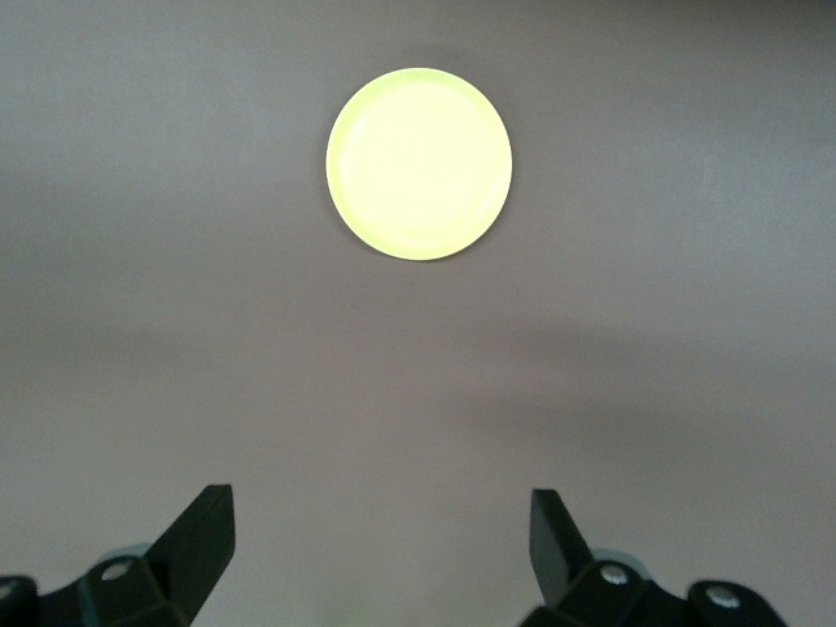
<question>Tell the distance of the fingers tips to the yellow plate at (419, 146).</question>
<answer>0.416 m</answer>
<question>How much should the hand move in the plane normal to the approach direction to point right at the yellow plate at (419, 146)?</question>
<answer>0.013 m right / 0.189 m up</answer>
